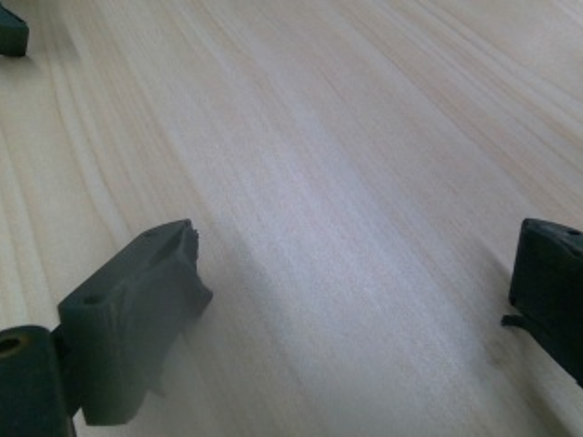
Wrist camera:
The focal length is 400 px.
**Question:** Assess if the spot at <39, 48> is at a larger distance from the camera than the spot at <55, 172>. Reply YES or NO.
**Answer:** YES

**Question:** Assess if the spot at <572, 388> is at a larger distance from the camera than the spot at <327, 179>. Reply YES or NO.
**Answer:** NO

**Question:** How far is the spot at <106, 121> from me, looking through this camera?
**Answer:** approximately 13.7 cm

